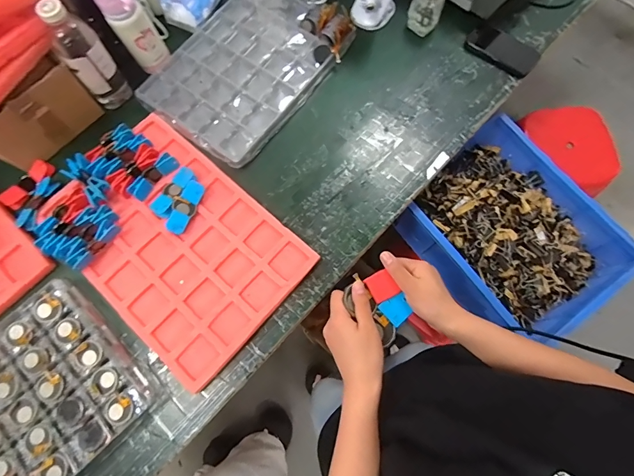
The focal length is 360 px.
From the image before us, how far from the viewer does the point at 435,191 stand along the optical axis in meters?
0.901

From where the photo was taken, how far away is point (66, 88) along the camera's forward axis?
2.368 feet

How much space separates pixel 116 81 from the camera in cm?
79.7

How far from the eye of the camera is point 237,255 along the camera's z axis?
0.699m

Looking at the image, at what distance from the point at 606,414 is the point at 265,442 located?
1.132 m

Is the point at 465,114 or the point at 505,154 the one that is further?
the point at 505,154

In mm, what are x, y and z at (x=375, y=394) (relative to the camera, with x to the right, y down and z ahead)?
(67, 180, 416)

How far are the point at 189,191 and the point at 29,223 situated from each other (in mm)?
330

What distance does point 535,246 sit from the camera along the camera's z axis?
82.7cm

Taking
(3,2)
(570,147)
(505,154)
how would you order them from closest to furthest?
1. (3,2)
2. (505,154)
3. (570,147)

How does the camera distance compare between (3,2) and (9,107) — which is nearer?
(3,2)

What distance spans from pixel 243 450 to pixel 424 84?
1.173m

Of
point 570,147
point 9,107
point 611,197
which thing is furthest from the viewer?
point 611,197

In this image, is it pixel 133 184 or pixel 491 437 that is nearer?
pixel 491 437

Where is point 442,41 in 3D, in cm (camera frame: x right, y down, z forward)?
(30.6, -47.9, 87.9)

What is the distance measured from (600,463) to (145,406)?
0.616m

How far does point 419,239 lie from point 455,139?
25.5cm

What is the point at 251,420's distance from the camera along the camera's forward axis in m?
1.258

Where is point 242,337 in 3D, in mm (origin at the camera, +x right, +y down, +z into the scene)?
(-135, 181, 655)

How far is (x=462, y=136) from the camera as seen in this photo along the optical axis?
0.787m

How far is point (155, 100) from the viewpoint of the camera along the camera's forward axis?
800mm

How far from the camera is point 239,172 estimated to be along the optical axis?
775 mm

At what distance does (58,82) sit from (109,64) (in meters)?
0.102
